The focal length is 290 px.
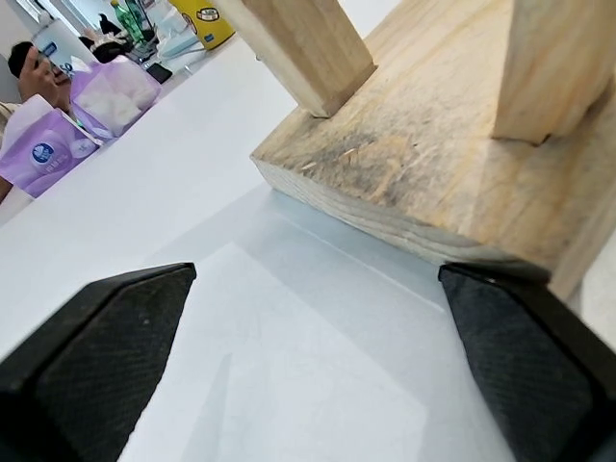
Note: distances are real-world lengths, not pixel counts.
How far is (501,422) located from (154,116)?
0.493 meters

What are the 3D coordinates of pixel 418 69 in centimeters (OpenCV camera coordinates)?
(4.7, -8.2, 13.2)

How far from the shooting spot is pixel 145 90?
447mm

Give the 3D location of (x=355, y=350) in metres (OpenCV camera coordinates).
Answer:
(0.014, 0.034, 0.098)

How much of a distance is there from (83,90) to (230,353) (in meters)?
0.463

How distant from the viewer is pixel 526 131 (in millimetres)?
77

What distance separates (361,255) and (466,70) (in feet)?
0.267

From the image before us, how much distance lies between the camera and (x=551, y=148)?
7.5 cm

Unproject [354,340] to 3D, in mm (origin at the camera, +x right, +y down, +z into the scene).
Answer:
(14, 31, 101)

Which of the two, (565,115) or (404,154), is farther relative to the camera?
(404,154)

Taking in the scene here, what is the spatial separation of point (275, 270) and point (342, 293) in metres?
0.037

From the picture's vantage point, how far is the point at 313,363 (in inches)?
4.03

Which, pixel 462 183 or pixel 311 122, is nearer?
pixel 462 183

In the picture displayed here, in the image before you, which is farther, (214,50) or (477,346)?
(214,50)

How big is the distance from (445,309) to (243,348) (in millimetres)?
78

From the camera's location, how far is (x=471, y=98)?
10.2 centimetres

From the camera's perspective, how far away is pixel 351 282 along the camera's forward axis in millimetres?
117

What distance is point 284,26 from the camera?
123 mm

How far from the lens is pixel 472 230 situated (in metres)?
0.074

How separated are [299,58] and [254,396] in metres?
0.143

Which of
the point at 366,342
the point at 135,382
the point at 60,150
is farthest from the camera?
the point at 60,150

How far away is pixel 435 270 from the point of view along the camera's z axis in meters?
0.101

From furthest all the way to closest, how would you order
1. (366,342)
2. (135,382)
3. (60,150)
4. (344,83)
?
1. (60,150)
2. (344,83)
3. (366,342)
4. (135,382)
